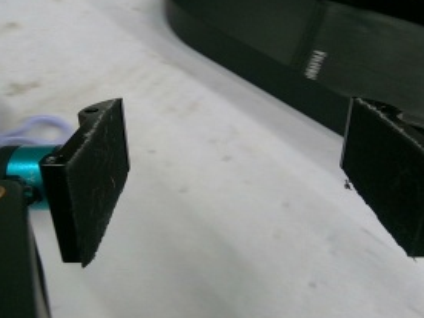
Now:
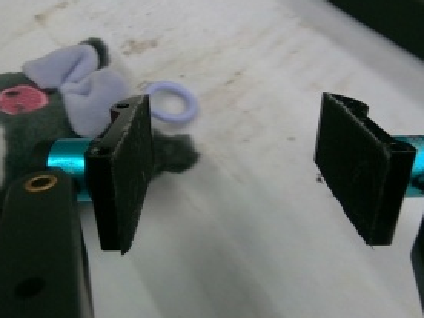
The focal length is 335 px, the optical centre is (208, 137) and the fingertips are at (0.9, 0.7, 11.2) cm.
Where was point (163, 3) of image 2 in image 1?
[45, 50]
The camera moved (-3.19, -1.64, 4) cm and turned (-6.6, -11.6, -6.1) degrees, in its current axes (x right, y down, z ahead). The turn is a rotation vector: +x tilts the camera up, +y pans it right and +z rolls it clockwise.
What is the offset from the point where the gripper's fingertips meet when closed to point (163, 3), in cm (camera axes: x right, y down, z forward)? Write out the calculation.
Same point in image 1: (45, 50)
Lens distortion: small
Corrected for the turn = (45, 50) rotated by (6.6, 11.6, 6.1) degrees = (129, 2)
Disparity in x = 129 - 163 = -34 px
Pixels from centre = 129 - 208 = -79 px
Depth = (focal length × move right - pixels from centre × move ahead) / disparity = (335 × (-3.19) - (-79) × 4) / (-34) = (-1068.65 - (-316)) / (-34) = -752.65 / (-34) = 22.1 cm
Right of the camera = (x - centre x) × depth / focal length = (163 - 208) × 22.1 / 335 = -3.0 cm
Down from the camera = (y - centre y) × depth / focal length = (3 - 137) × 22.1 / 335 = -8.8 cm
From the fingertips = (right, down, depth) - fingertips = (-3.0, -8.8, 22.1) - (0.9, 0.7, 11.2) = (-3.9, -9.5, 10.9) cm
Between the fingers? no
